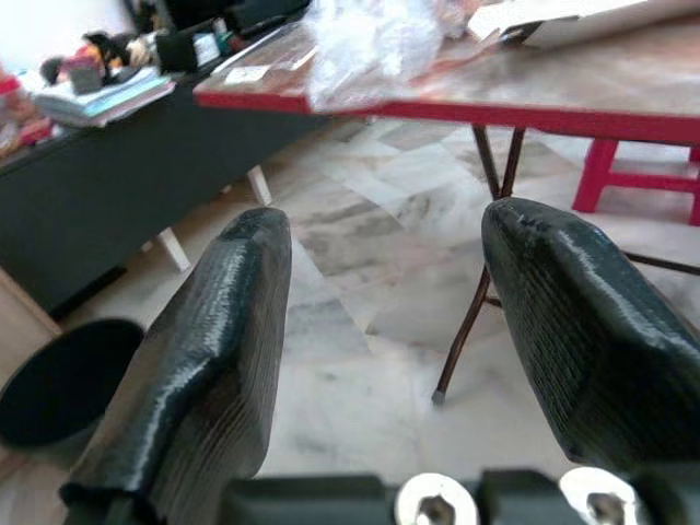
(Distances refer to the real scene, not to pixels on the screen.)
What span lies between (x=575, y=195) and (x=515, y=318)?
1.33 metres

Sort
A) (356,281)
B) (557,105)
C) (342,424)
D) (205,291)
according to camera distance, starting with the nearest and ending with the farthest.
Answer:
(205,291) < (557,105) < (342,424) < (356,281)

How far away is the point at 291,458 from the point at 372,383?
229 millimetres

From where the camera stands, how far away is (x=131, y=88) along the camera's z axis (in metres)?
1.04

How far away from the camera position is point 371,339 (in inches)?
42.13

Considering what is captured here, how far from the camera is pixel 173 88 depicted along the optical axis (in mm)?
1103

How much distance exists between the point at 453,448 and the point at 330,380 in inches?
12.05

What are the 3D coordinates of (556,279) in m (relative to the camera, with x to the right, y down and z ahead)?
(0.031, 0.003, 0.066)

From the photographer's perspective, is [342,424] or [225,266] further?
[342,424]

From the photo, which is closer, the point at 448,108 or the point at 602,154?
the point at 448,108

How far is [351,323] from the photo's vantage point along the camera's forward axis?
1.12 metres

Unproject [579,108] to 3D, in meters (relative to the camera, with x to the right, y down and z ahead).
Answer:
(0.154, -0.100, 0.292)

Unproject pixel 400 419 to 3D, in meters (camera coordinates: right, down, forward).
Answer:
(0.108, 0.329, 0.906)

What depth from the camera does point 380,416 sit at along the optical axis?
36.27 inches

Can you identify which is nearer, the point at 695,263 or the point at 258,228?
the point at 258,228

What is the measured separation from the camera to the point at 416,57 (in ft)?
1.25

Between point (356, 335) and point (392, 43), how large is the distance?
801 millimetres

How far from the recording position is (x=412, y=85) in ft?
1.26

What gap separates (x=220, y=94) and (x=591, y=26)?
390 millimetres

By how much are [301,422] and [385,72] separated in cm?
78.0

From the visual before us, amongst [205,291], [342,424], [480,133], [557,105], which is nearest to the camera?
[205,291]

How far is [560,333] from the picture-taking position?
65 mm

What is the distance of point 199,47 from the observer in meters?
1.20
